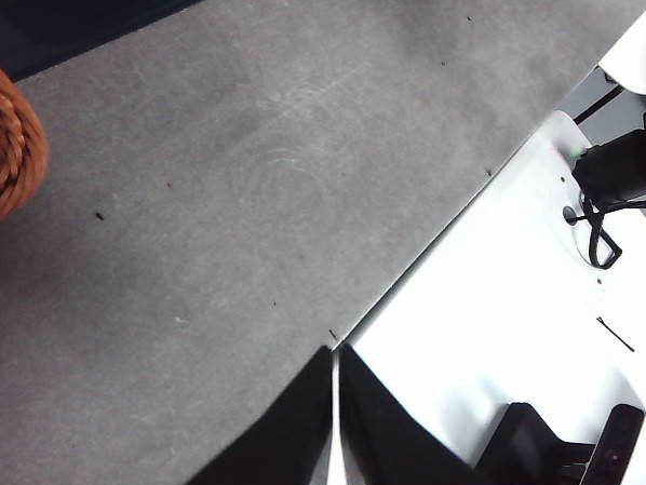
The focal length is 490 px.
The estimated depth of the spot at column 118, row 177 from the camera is 0.28 meters.
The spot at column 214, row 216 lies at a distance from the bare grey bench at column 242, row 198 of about 0.02 meters.
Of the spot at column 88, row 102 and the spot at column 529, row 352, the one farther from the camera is the spot at column 529, row 352.
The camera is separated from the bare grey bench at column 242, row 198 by 0.32 meters.
